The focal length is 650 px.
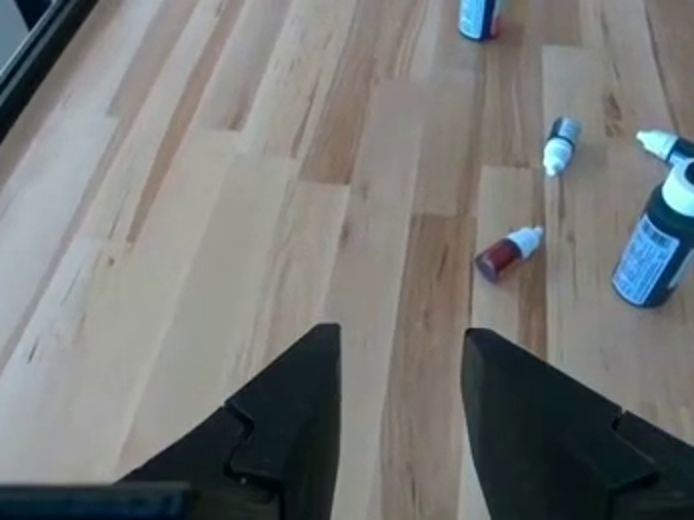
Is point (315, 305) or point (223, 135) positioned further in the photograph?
point (223, 135)

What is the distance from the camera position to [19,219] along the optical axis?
0.44m

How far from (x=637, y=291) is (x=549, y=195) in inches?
3.72

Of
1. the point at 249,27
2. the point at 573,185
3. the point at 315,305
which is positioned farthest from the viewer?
the point at 249,27

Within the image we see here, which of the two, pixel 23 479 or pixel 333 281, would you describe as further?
pixel 333 281

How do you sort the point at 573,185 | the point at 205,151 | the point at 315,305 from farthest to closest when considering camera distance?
the point at 205,151, the point at 573,185, the point at 315,305

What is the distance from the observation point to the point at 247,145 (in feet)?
1.56

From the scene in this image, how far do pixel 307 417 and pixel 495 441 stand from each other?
0.03 m

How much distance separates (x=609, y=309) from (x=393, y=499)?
0.551 feet

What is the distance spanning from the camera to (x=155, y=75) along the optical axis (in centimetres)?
52.8

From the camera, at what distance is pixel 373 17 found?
559 mm

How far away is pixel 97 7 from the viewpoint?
59.2 cm

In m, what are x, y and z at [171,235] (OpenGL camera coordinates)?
(-0.116, 0.017, -0.429)

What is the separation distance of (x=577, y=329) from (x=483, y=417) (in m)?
0.30

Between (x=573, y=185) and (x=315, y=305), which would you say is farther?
(x=573, y=185)

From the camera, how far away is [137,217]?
440mm

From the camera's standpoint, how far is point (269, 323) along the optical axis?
386 mm

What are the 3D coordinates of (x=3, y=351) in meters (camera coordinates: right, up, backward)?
(-0.203, -0.054, -0.384)

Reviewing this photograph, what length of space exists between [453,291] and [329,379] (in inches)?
12.26

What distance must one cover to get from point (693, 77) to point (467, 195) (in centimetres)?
21.8

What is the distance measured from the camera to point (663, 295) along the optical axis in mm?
363

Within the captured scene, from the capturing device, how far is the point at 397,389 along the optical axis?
356 mm

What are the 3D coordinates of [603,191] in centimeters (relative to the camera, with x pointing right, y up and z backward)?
(17.1, 4.6, -42.9)
